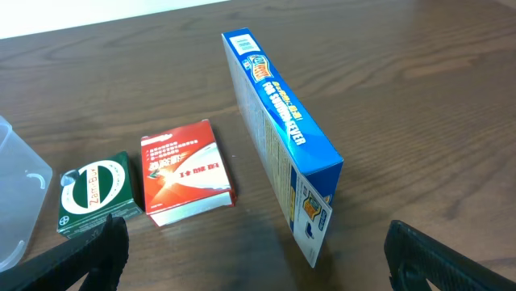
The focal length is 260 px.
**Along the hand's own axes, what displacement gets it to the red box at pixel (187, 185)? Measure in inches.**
2.3 to the left, then 2.1 down, then 4.6 forward

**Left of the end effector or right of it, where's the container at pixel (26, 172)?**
left

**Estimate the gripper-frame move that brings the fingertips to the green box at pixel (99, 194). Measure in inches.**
5.4 to the left, then 2.5 down, then 4.5 forward

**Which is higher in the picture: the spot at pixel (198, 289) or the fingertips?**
the fingertips

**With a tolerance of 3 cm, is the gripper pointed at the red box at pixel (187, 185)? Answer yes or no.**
no

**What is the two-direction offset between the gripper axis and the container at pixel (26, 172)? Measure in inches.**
8.4 to the left, then 2.1 down

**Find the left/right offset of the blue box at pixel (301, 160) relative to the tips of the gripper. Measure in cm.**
2.5 to the right

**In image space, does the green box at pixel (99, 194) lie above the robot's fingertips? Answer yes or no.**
yes

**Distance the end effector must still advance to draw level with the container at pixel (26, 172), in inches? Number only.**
5.3

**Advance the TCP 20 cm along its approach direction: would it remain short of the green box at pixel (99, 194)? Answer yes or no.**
no

